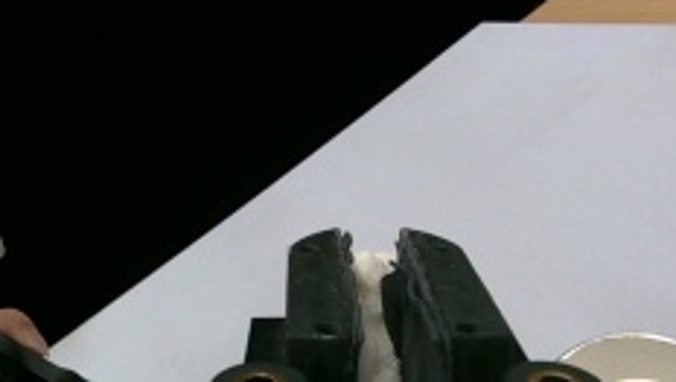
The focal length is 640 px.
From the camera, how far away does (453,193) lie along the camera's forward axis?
393mm

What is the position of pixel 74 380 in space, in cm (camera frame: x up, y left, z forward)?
(-6.5, 9.1, 21.0)

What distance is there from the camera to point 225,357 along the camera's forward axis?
14.41 inches

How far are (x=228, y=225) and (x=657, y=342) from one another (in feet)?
1.158

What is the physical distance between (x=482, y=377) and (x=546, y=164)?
31.5 cm

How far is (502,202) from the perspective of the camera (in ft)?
1.182

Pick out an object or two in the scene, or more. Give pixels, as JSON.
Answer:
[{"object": "marshmallow", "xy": [371, 325]}]

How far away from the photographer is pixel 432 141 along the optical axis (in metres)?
0.461

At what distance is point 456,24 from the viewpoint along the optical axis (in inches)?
50.16

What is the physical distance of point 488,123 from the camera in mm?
443

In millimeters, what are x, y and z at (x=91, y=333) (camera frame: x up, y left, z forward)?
(-109, 188, 469)

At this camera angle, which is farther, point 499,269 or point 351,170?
point 351,170

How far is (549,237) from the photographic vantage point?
318 millimetres

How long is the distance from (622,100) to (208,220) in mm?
891

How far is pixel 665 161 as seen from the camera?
0.323 m

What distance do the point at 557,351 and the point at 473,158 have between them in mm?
178

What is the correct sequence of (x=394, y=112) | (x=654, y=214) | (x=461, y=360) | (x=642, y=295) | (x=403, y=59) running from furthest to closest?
(x=403, y=59) → (x=394, y=112) → (x=654, y=214) → (x=642, y=295) → (x=461, y=360)

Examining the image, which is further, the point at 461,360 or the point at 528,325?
the point at 528,325
